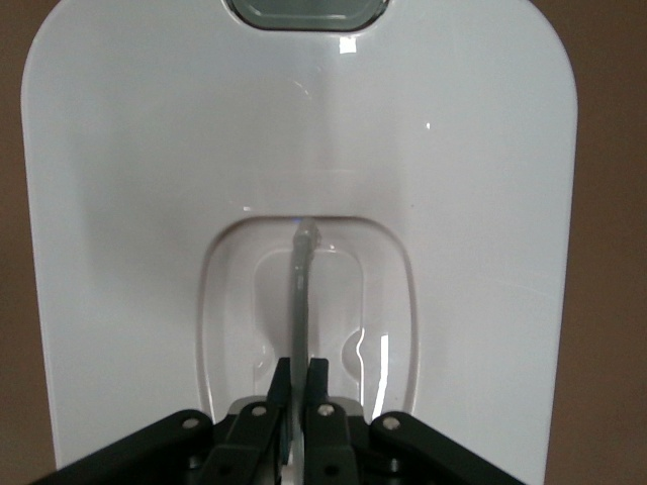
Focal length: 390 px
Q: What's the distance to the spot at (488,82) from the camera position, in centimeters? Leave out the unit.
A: 15.6
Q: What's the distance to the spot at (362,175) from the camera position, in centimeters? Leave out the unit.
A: 16.2
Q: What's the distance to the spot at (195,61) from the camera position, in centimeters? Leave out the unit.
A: 15.2
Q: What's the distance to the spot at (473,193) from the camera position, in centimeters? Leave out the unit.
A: 16.4
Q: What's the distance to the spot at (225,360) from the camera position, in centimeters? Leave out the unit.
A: 17.6
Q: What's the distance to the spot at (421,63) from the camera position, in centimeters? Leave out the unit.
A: 15.5
